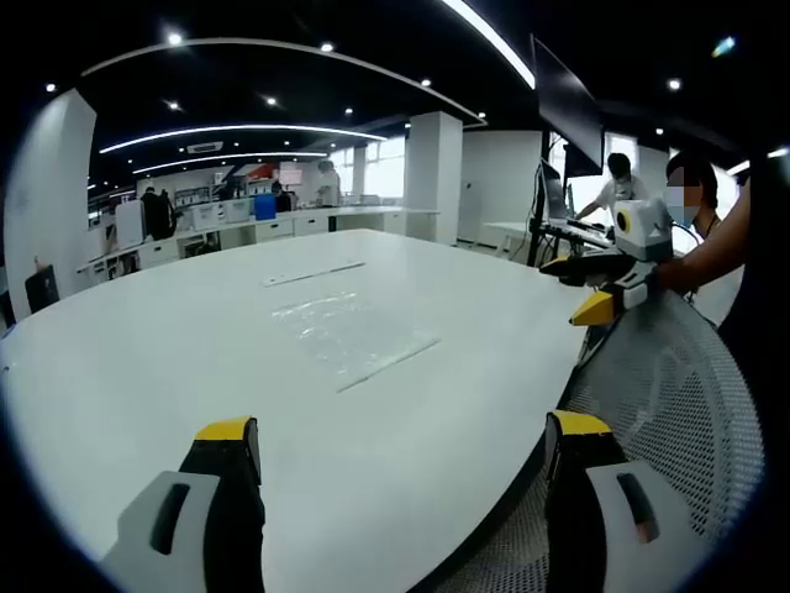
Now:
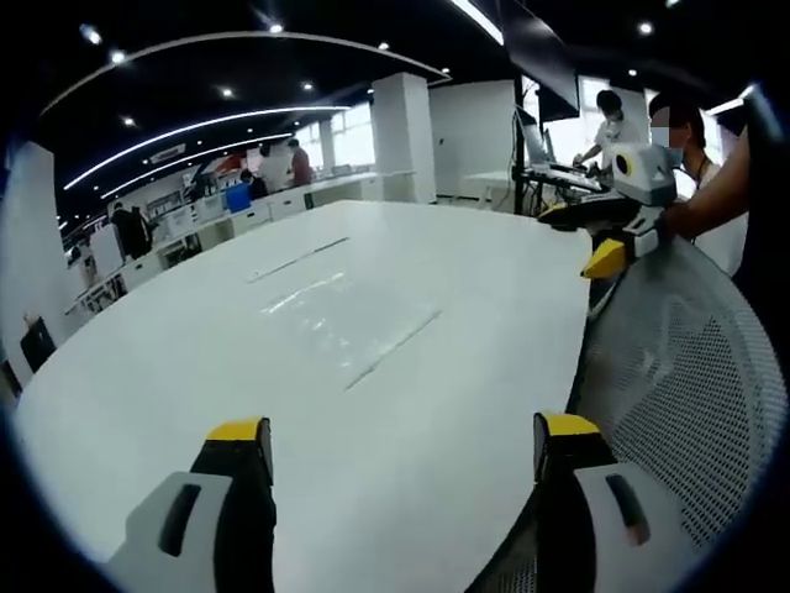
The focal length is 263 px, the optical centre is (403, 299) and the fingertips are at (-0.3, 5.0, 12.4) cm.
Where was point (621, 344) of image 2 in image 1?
[603, 389]
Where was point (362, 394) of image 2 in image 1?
[357, 402]
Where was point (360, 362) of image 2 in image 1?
[357, 371]
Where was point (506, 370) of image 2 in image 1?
[492, 399]
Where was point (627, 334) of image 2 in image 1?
[613, 381]
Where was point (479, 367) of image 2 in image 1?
[467, 392]
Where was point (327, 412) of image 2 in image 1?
[319, 410]
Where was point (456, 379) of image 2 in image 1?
[444, 399]
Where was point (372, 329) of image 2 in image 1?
[374, 345]
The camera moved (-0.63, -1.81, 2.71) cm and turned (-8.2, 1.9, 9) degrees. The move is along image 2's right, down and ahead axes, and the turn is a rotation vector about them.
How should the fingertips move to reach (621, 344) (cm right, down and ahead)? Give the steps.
Same point in image 1: (603, 389)
Lens distortion: too large to triangulate
Estimated depth ≈ 20.3 cm
Right of the camera ≈ 23.1 cm
Down from the camera ≈ 4.7 cm
From the fingertips = (right, down, depth) - fingertips = (23.1, 4.7, 20.3) - (-0.3, 5.0, 12.4) = (23.4, -0.3, 7.9) cm
Between the fingers? no
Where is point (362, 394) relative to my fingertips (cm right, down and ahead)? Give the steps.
Same point in image 1: (357, 402)
Lens distortion: small
Without the rotation = (357, 402) rotated by (8.2, -1.9, -9) degrees = (363, 367)
Shift in y = 367 - 394 = -27 px
Pixels from centre = 367 - 299 = 68 px
Depth = (focal length * move down - pixels from centre * move ahead) / shift = (263 * (-1.81) - 68 * 2.71) / (-27) = (-476.03 - 184.28) / (-27) = -660.31 / (-27) = 24.5 cm
Right of the camera ≈ -4.0 cm
Down from the camera ≈ 9.4 cm
From the fingertips = (right, down, depth) - fingertips = (-4.0, 9.4, 24.5) - (-0.3, 5.0, 12.4) = (-3.7, 4.4, 12.1) cm
Between the fingers? no
